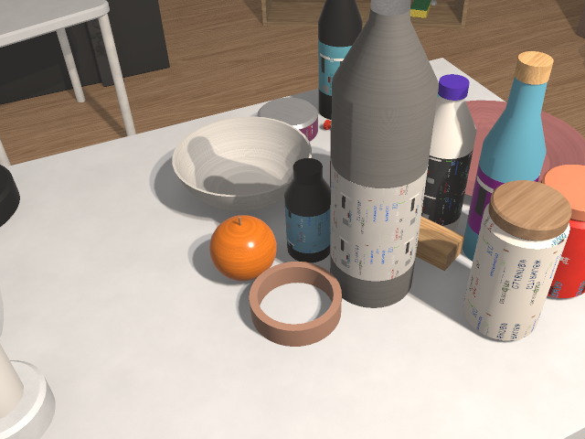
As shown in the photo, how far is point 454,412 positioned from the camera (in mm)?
531

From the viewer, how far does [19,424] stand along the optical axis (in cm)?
50.3

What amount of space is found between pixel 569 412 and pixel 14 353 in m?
0.516

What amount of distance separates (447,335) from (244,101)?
1.695 m

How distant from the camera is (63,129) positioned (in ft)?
6.798

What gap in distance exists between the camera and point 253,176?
79.3 cm

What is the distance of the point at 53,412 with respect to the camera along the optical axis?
1.773ft

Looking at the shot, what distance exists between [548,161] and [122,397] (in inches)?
23.46

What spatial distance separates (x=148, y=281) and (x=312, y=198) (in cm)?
20.0

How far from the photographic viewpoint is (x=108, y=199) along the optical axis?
0.773m

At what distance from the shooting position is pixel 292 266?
64.0 cm

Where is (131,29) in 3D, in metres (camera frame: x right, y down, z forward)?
(-0.582, -0.685, 2.234)

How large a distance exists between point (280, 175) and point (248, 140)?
0.067 metres

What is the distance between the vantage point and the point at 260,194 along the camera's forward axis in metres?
0.680

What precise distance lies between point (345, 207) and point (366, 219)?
0.074 feet

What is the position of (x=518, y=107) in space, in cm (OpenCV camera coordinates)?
(20.5, -10.2, 55.0)

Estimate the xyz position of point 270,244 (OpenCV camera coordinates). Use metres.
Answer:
(-0.023, 0.026, 0.632)

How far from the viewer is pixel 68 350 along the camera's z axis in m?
0.599
